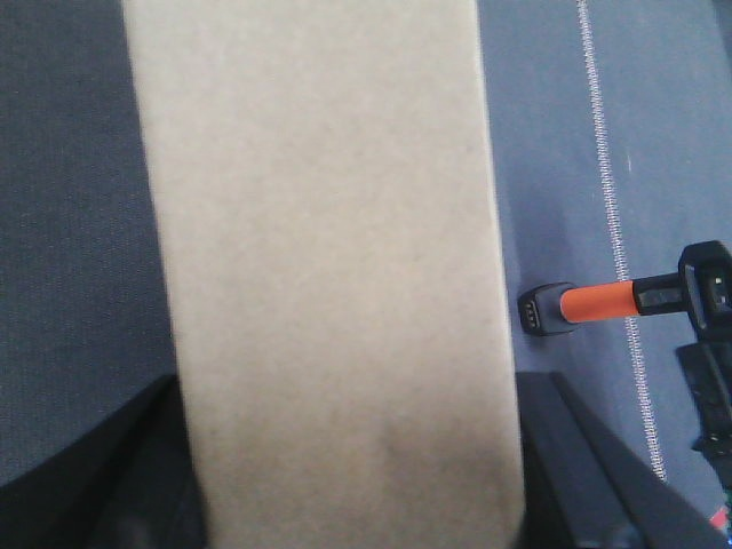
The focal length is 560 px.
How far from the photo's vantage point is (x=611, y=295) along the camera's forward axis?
489 millimetres

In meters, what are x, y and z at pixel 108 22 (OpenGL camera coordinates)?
(-0.136, 0.124, -0.314)

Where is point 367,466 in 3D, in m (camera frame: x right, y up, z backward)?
(0.001, -0.029, -0.076)

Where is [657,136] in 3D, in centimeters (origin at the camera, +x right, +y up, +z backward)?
(39.0, 14.6, -74.7)

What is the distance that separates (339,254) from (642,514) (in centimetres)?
4.6

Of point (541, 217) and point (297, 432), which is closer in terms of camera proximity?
point (297, 432)

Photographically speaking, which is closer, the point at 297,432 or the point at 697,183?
the point at 297,432

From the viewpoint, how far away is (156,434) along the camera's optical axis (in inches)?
3.19

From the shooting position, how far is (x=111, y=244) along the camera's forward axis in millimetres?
296

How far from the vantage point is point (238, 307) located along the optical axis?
7.7cm

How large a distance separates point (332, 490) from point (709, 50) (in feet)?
3.533

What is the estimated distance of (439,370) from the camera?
77 millimetres

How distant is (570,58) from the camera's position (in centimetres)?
63.7

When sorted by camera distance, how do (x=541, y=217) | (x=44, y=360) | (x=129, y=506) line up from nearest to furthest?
(x=129, y=506) < (x=44, y=360) < (x=541, y=217)

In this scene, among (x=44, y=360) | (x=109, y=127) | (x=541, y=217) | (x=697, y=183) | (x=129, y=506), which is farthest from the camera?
(x=697, y=183)

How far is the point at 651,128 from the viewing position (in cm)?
74.1

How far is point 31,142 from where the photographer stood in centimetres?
28.0

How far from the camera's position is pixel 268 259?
7.8cm

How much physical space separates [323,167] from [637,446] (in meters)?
0.571

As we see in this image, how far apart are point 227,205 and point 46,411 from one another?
0.242 metres

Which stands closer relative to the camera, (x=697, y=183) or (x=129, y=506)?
(x=129, y=506)

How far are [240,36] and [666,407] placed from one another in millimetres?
684
